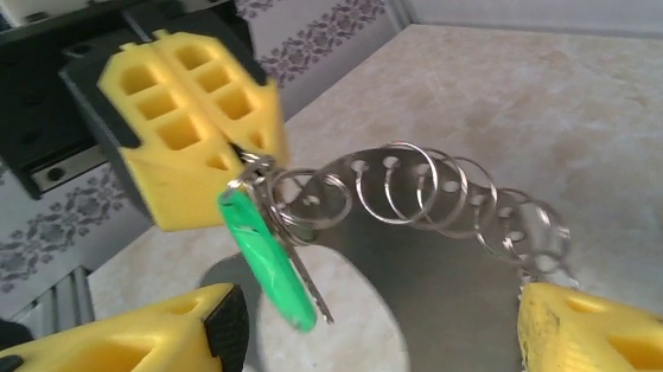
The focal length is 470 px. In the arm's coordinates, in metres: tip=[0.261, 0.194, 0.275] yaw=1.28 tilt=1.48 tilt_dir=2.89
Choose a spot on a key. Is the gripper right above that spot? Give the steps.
Key: pixel (267, 256)
Spot straight below the gripper: below the image
Error right in the image ≈ -0.033 m
Error up in the image ≈ 0.028 m
Image right, in the arm's axes = (cos(yaw), sin(yaw)) = (cos(1.28), sin(1.28)) = (0.287, 0.958)
Image up, in the arm's axes = (-sin(yaw), cos(yaw)) = (-0.958, 0.287)
Move = error right × image right + error up × image up = -0.033 × (0.287, 0.958) + 0.028 × (-0.958, 0.287) = (-0.036, -0.024) m
New position = tip + move = (0.261, 0.194) + (-0.036, -0.024) = (0.225, 0.170) m
Length of the move = √((-0.036)² + (-0.024)²) = 0.043 m
Lined up (within 0.02 m)? 0.043 ≥ 0.02, so no
